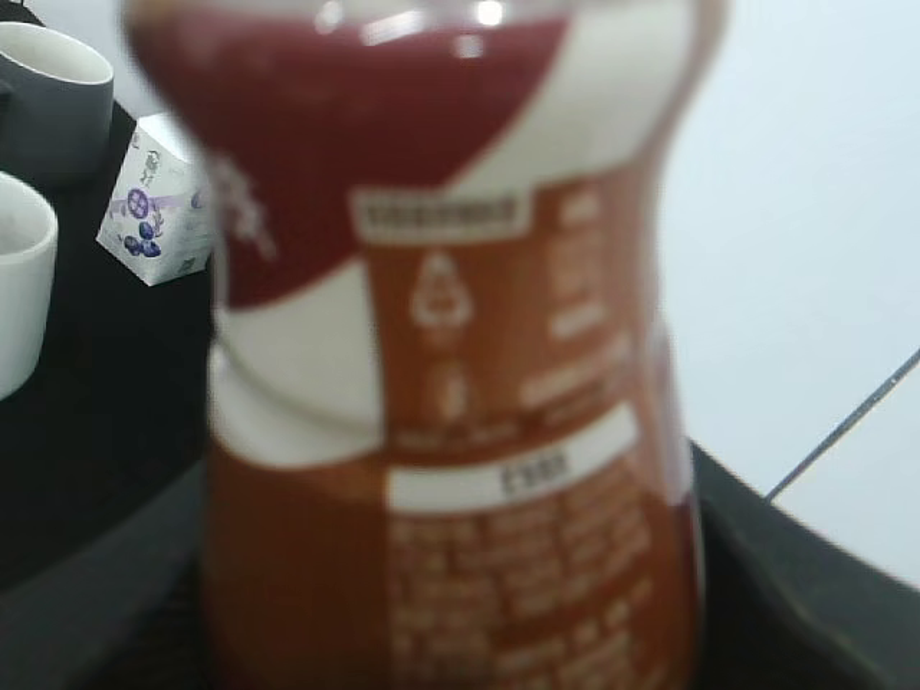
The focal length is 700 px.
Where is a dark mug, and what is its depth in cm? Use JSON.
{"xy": [62, 154], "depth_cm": 60.9}
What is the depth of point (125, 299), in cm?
56.1
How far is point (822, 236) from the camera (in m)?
0.45
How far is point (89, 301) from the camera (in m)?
0.54
